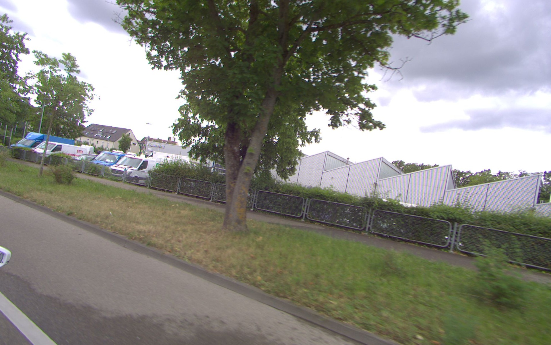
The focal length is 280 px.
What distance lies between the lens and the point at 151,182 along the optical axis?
53.6 ft

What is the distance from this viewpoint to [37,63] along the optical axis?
1132 cm

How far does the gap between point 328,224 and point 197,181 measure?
288 inches

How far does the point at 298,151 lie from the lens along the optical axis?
560 inches

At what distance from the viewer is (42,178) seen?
11939 mm

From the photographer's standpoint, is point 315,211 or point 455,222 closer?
point 455,222

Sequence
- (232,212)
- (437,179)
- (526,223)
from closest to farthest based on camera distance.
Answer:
(232,212) → (526,223) → (437,179)

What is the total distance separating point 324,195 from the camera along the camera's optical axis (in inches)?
437

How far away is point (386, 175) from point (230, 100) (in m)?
45.1

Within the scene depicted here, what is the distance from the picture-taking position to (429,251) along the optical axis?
809 centimetres

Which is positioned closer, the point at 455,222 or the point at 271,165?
the point at 455,222

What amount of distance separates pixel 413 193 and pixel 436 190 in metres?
2.86

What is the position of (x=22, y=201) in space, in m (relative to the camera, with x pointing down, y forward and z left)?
(0.55, 7.71, 6.93)

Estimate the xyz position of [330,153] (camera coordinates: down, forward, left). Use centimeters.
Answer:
(-444, 4880, -929)

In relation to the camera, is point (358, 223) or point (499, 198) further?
point (499, 198)

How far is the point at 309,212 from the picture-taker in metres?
11.7

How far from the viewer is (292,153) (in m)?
12.2

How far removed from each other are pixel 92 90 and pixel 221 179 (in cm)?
698

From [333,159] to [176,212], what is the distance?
44.6 metres

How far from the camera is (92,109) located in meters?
13.6

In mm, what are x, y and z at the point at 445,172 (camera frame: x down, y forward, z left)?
(-1009, 38081, -22702)

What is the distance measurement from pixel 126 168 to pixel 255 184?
43.4 ft

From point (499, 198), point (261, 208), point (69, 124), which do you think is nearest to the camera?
point (261, 208)
